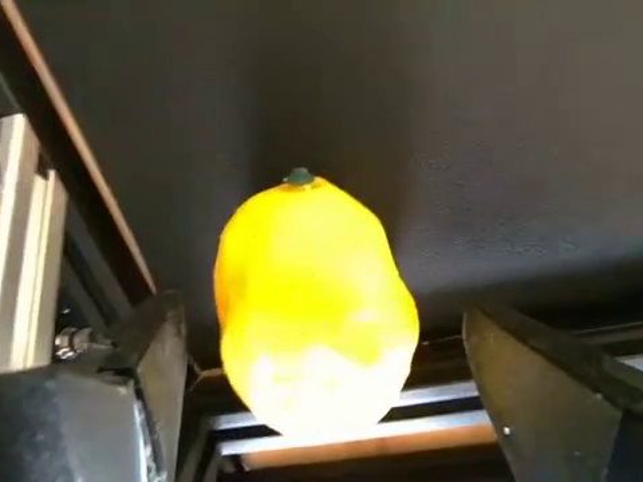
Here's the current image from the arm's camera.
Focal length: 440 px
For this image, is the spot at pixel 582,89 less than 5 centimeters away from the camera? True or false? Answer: false
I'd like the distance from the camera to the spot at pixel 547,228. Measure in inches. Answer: 5.5 inches
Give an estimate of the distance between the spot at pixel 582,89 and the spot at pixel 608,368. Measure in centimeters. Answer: 8.5 centimeters
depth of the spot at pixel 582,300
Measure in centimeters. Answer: 15.1 centimeters
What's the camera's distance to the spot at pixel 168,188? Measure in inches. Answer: 6.1 inches
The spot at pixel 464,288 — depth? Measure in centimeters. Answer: 15.6 centimeters
